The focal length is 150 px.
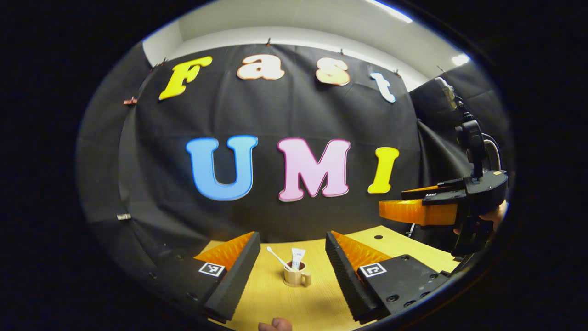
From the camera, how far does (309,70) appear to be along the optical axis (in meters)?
0.62

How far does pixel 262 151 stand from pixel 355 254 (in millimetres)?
595

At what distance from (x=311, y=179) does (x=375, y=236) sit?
585mm

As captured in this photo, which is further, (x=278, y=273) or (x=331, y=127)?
(x=331, y=127)

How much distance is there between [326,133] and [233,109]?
0.46m

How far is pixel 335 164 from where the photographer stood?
0.69 metres

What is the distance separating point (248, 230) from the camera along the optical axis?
693mm

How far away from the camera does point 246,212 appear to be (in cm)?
66.9

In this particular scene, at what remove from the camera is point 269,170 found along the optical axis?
2.115ft

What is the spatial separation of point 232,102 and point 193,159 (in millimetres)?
352

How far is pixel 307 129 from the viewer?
0.65 meters

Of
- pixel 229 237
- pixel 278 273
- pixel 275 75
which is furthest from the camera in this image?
pixel 229 237

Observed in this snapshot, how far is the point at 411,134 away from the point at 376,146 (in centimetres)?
36.2

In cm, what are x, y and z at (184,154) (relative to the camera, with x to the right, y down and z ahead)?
(-51.5, -8.2, 55.7)

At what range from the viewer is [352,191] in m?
0.72

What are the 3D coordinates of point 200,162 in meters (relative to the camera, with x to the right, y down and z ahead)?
(-0.419, -0.033, 0.573)

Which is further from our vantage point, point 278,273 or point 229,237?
point 229,237

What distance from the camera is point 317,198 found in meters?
0.70

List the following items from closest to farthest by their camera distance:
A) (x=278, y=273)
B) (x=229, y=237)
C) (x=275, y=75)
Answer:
(x=278, y=273) → (x=275, y=75) → (x=229, y=237)

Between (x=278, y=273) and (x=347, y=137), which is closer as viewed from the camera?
(x=278, y=273)

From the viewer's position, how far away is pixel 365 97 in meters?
0.67

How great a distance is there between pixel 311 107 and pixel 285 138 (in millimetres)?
214

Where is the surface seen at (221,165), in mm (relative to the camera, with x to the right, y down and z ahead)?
(-318, -21, 597)
